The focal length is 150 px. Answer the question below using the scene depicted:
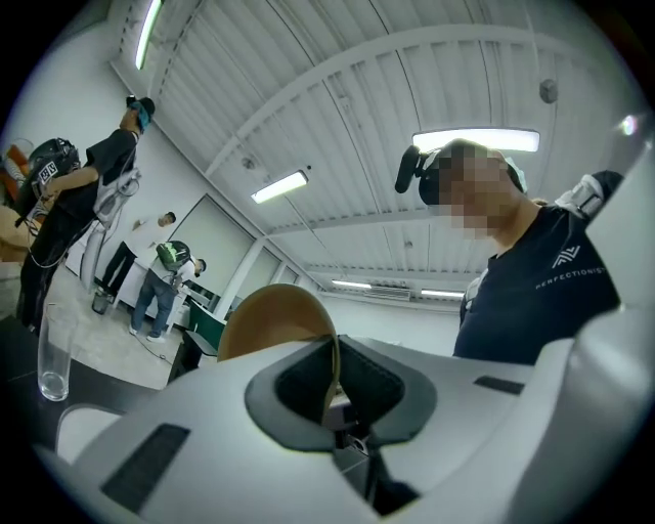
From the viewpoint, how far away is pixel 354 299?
4.84m

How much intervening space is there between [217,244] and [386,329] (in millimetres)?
4883

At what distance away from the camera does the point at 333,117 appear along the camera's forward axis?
1.26 metres

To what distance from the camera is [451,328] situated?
331.2 cm

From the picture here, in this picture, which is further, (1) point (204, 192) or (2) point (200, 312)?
(1) point (204, 192)

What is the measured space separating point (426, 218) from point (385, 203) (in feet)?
1.96

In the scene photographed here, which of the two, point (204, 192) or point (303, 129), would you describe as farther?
point (204, 192)

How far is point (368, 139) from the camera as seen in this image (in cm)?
138.0

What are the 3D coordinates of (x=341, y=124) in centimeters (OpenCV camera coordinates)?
(12.4, -144.1, 131.0)

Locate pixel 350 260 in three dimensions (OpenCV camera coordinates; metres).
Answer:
(0.513, -0.016, 3.741)

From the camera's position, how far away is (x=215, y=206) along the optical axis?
9.167ft

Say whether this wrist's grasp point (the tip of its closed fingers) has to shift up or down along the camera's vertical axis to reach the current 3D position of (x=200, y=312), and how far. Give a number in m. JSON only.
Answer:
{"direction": "down", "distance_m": 0.782}

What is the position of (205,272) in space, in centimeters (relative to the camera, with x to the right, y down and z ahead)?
(-258.2, 24.2, 270.5)

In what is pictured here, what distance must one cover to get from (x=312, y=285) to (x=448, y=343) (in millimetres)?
4502

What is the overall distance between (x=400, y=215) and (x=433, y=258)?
127.4 cm

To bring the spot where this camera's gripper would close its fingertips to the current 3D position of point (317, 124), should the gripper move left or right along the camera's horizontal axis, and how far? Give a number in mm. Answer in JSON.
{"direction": "left", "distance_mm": 137}

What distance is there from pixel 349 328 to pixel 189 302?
426.1cm

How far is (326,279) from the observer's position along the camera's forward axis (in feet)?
16.36

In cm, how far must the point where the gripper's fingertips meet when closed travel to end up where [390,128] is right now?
185.7

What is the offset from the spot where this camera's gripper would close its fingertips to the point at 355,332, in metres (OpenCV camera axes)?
(0.806, 2.164, 4.423)

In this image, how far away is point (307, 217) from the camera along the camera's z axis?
287.6cm

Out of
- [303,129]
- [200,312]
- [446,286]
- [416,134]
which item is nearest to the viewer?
[416,134]

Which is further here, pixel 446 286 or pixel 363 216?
pixel 446 286

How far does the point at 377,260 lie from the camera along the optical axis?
332.9cm

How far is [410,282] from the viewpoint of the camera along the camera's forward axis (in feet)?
11.96

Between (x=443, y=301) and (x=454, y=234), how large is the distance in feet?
8.71

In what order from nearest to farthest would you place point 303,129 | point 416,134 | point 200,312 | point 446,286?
point 416,134
point 303,129
point 200,312
point 446,286
